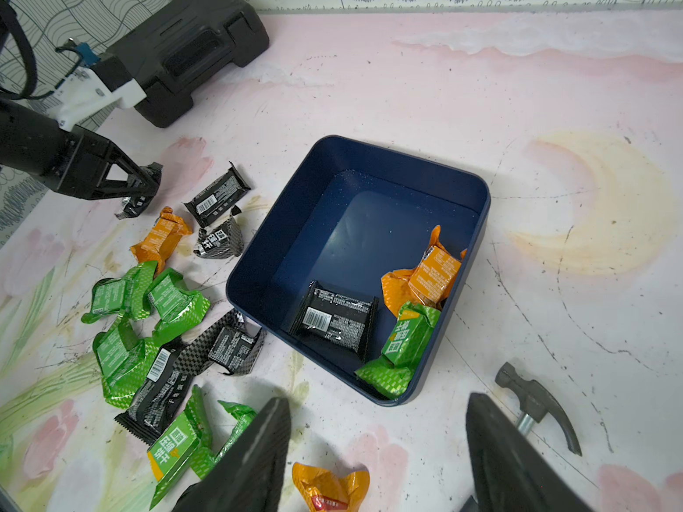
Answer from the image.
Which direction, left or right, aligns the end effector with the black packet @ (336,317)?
left

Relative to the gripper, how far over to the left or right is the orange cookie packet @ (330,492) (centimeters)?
left: 3.3

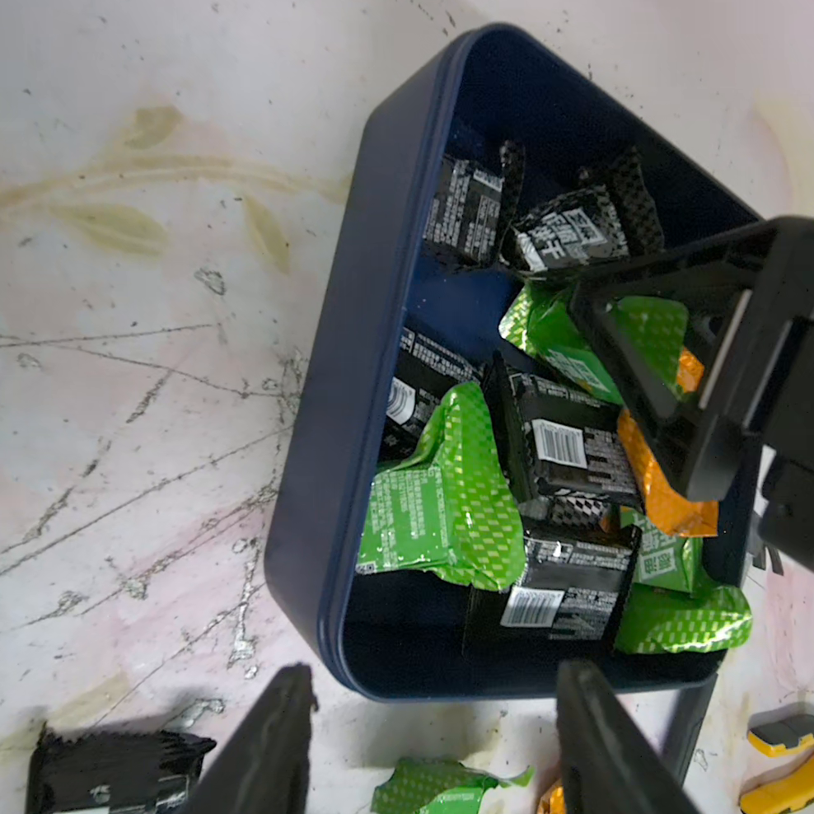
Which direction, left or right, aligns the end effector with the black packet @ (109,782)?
left

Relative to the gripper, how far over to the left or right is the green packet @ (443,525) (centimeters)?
right: 0.3

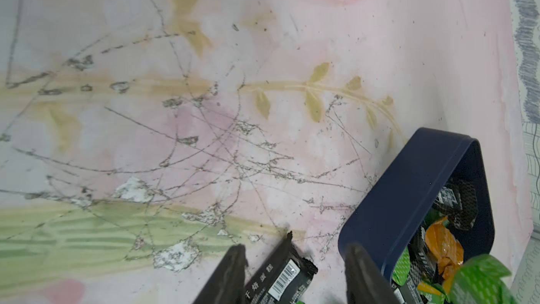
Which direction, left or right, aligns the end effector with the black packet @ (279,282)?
left

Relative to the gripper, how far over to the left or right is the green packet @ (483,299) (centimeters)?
right: 10.4

